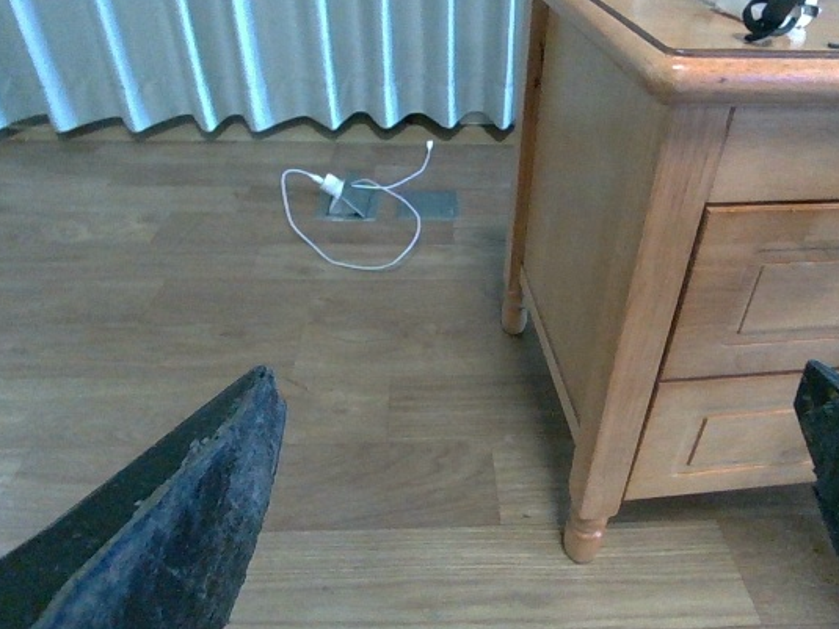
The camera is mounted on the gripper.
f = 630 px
- Suppose the picture is shown in a mirror. Does the nightstand @ column 596, row 196 then appear on the left?
- Yes
- If this photo were rotated a quarter turn anticlockwise, which part would the charger @ column 764, row 2 end up in, top or bottom?
- Top
- After swapping the positions of the charger @ column 764, row 2 and the nightstand @ column 596, row 196 in an editor, which side of the nightstand @ column 596, row 196 is the charger @ column 764, row 2 on, left or right?
- Left
